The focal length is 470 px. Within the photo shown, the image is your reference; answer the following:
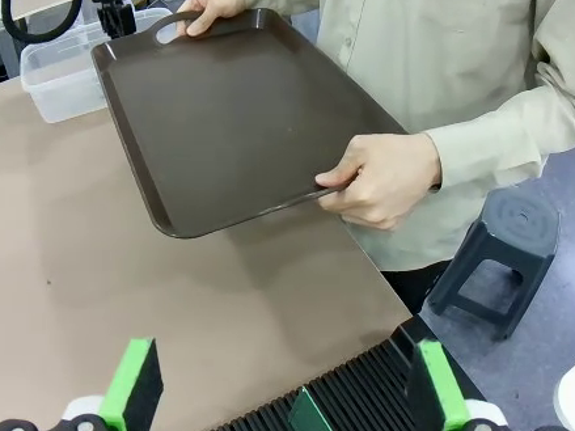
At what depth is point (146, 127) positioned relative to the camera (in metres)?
0.522

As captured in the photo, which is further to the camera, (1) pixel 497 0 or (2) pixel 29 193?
(2) pixel 29 193

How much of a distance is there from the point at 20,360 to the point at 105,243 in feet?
0.678

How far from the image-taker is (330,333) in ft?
1.794

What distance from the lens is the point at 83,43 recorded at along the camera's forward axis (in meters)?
0.879

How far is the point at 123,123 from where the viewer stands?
50.9 cm

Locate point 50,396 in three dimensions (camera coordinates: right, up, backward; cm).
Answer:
(-27.7, -21.1, -47.1)

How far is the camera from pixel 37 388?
0.476m

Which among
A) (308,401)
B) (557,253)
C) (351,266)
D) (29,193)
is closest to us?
(308,401)

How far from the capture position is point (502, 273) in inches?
63.77

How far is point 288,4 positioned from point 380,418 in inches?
25.17

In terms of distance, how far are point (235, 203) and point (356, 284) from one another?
22.5 centimetres

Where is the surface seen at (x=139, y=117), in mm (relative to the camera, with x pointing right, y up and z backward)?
(-177, 118, -535)

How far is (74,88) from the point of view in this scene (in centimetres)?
75.4

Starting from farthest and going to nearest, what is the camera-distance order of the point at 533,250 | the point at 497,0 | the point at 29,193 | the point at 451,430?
the point at 533,250
the point at 29,193
the point at 497,0
the point at 451,430

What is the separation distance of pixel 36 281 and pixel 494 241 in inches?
47.33

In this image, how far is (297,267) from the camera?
612 mm

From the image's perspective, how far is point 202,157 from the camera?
495 millimetres

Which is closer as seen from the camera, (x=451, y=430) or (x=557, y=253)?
(x=451, y=430)

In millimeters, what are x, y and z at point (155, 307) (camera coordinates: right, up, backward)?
(-165, -115, -561)

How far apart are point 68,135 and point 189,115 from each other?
0.373 meters

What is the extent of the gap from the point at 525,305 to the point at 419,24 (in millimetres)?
1164
